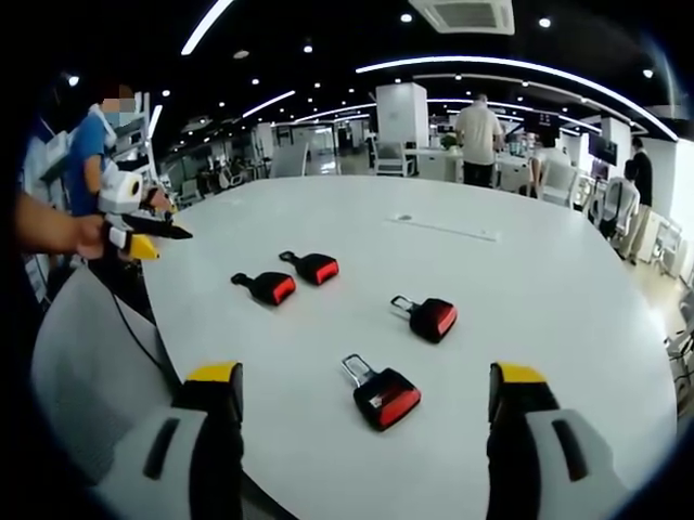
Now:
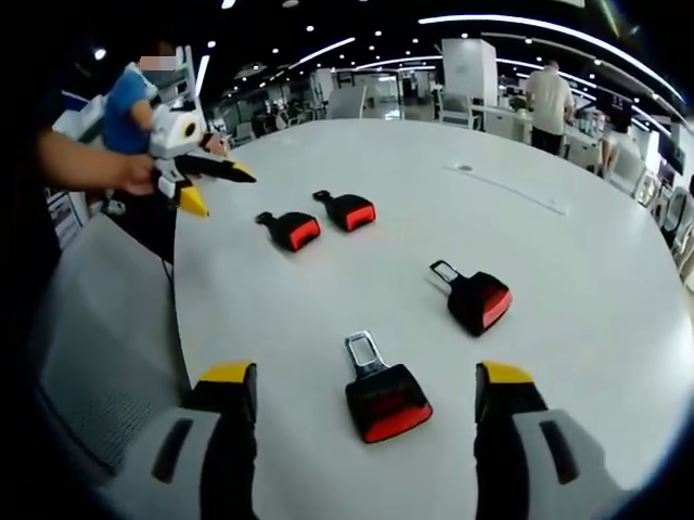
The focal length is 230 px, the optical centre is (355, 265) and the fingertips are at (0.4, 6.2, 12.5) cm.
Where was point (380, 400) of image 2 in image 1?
[381, 393]
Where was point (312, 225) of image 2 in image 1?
[289, 282]
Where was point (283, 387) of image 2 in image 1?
[298, 407]
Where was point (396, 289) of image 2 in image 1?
[367, 322]
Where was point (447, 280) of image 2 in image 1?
[405, 309]
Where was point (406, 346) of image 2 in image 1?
[386, 359]
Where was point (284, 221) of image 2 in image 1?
[262, 280]
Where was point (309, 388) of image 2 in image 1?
[320, 403]
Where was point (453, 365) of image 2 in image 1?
[424, 365]
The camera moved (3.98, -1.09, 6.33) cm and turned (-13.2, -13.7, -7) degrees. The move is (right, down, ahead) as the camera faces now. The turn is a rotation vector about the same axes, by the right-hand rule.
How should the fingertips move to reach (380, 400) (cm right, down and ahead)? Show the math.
Match in image 1: (381, 393)
Lens distortion: large, but it has little effect on this depth
With the camera's turn undone = (381, 393) rotated by (13.2, 13.7, 7) degrees = (422, 340)
Parallax in y = 340 − 400 = -60 px
Pixels from centre = 340 − 265 = 75 px
Depth = (focal length × move down − pixels from centre × move ahead) ÷ parallax = (230 × (-1.09) − 75 × 6.33) ÷ (-60) = (-250.7 − 474.75) ÷ (-60) = -725.45 ÷ (-60) = 12.1 cm
Right of the camera ≈ 1.5 cm
Down from the camera ≈ 8.2 cm
From the fingertips = (right, down, depth) − fingertips = (1.5, 8.2, 12.1) − (0.4, 6.2, 12.5) = (1.1, 2.0, -0.4) cm
Is that point where the fingertips would close? no
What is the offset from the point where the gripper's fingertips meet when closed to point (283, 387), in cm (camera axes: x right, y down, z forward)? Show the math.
Match in image 1: (298, 407)
Lens distortion: large, but it has little effect on this depth
With the camera's turn undone = (298, 407) rotated by (13.2, 13.7, 7) degrees = (345, 335)
Parallax in x = 345 − 283 = 62 px
Pixels from centre = 345 − 355 = -10 px
Depth = (focal length × move right − pixels from centre × move ahead) ÷ parallax = (230 × 3.98 − (-10) × 6.33) ÷ 62 = (915.4 − (-63.3)) ÷ 62 = 978.7 ÷ 62 = 15.8 cm
Right of the camera ≈ -5.7 cm
Down from the camera ≈ 9.7 cm
From the fingertips = (right, down, depth) − fingertips = (-5.7, 9.7, 15.8) − (0.4, 6.2, 12.5) = (-6.1, 3.5, 3.3) cm
Is that point where the fingertips would close? no
